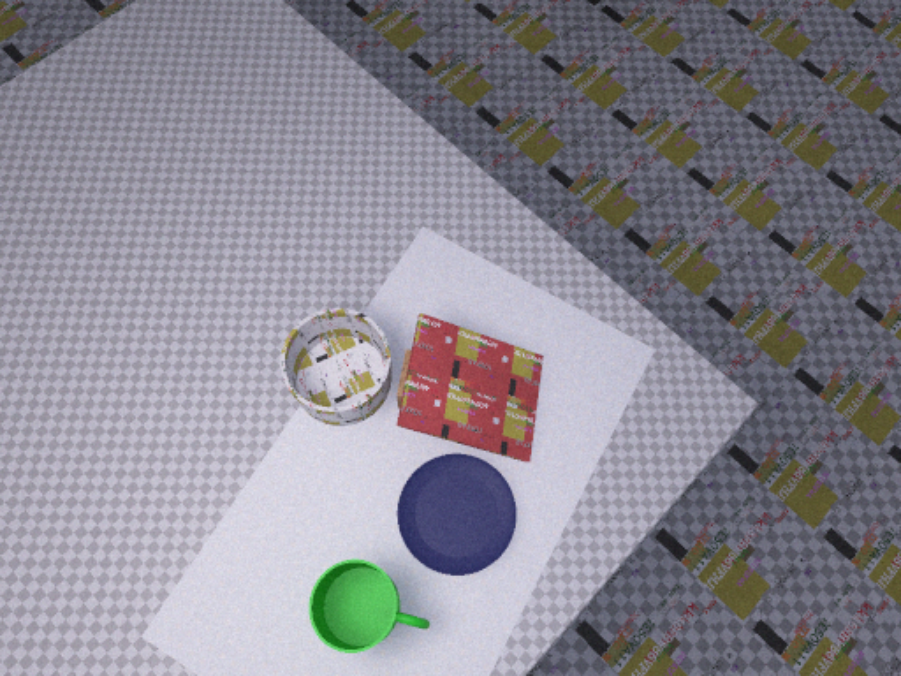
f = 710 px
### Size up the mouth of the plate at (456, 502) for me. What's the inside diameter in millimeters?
141

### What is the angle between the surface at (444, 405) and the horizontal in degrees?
25

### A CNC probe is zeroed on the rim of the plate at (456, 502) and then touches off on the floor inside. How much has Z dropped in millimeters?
8

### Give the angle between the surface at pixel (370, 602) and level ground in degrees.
0

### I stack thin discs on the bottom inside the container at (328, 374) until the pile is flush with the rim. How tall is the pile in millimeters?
77

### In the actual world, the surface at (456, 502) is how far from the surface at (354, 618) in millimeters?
176

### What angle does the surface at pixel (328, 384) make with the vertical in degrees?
90

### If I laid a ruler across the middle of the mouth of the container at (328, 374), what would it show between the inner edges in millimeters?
120

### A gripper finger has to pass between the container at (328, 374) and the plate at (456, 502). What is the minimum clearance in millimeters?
90

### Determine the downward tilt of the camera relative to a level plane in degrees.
69

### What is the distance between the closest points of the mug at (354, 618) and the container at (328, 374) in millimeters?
167

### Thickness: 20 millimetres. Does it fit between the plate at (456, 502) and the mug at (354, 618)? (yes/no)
Yes

